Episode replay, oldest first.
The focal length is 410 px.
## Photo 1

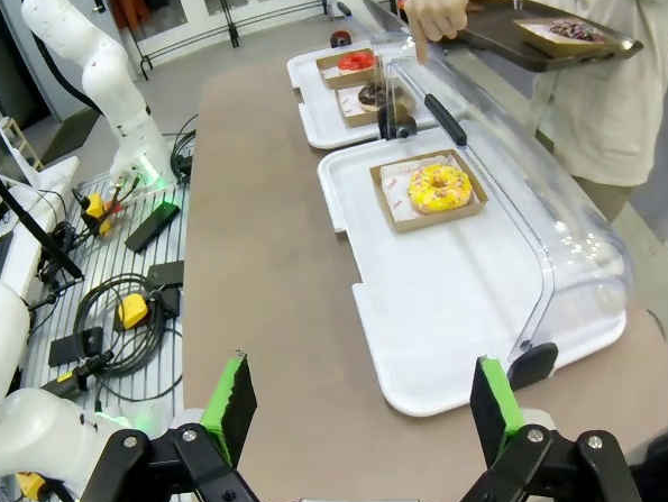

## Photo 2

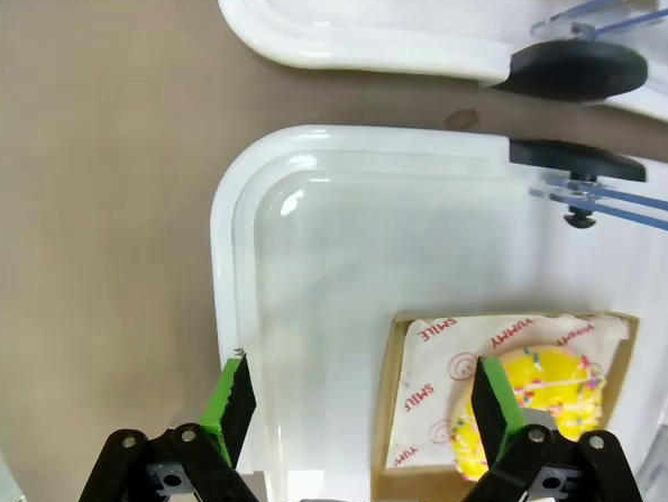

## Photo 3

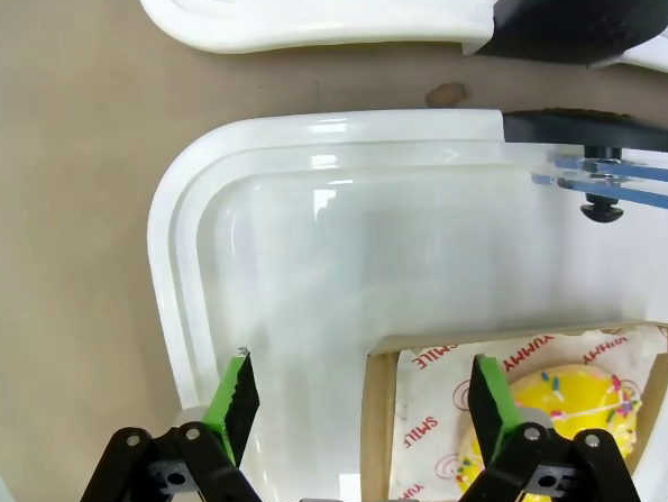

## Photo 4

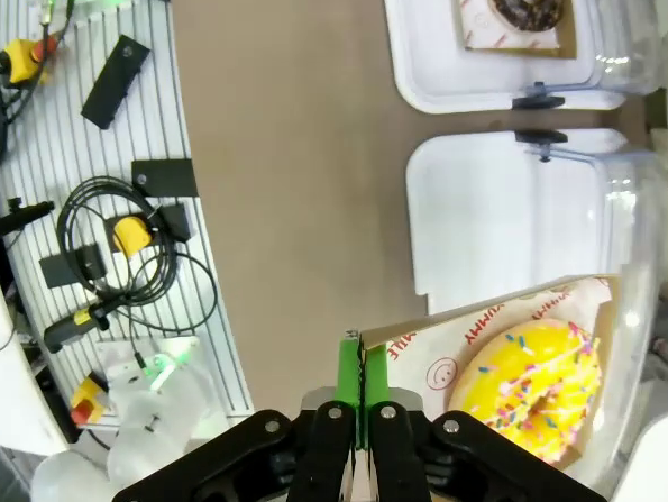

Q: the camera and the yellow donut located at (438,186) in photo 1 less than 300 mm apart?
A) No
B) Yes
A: A
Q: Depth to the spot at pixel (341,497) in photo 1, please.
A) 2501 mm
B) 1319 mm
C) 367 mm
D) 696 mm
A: C
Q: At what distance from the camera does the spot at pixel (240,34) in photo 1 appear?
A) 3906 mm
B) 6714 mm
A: A
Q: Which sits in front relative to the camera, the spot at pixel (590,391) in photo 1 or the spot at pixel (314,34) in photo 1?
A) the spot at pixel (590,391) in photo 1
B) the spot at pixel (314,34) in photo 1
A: A
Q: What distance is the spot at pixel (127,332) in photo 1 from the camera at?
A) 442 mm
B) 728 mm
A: B
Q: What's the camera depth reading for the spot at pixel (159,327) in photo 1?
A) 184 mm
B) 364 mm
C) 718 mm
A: C
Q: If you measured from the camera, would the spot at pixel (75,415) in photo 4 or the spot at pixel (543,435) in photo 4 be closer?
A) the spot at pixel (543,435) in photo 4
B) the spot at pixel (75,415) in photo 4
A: A
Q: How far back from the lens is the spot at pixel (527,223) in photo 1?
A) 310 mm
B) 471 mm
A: A
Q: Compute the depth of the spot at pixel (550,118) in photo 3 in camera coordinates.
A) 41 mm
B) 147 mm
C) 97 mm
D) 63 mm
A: C
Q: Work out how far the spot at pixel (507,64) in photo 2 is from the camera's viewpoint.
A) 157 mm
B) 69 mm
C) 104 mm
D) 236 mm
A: A
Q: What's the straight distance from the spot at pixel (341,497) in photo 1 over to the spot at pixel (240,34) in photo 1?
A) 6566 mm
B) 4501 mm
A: B
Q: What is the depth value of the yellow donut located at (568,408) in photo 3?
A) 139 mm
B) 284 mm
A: A
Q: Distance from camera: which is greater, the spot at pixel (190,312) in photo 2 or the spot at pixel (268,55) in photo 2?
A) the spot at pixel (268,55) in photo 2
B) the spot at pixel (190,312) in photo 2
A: B
